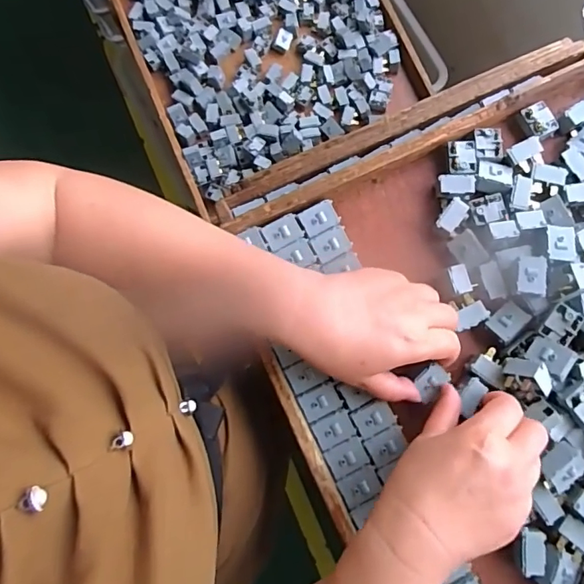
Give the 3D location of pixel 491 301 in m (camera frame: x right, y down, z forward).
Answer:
(0.165, 0.008, 0.397)

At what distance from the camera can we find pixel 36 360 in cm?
25.4

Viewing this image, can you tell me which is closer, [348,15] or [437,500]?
[437,500]

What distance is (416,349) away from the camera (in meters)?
0.34

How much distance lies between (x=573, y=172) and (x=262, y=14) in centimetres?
60.0

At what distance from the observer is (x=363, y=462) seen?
380 millimetres

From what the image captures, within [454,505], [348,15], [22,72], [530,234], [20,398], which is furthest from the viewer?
[22,72]

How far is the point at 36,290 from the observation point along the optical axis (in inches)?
10.61

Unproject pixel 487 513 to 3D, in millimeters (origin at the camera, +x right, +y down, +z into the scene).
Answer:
(119, 133, 300)

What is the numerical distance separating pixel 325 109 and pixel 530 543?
2.044 ft

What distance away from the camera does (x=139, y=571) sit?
262mm

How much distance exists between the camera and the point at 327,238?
41.1cm

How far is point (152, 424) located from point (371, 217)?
0.807ft

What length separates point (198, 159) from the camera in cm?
74.6

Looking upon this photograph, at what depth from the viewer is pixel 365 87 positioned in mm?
757

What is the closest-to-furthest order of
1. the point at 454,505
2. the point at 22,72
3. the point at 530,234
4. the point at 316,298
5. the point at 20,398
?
the point at 20,398
the point at 454,505
the point at 316,298
the point at 530,234
the point at 22,72

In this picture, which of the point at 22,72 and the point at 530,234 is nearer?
the point at 530,234

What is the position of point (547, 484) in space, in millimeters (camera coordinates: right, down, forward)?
(191, 143, 366)

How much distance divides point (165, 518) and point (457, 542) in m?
0.17

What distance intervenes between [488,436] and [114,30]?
140.3 cm

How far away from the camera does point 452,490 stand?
299mm

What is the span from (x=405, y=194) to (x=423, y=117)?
3.24 inches
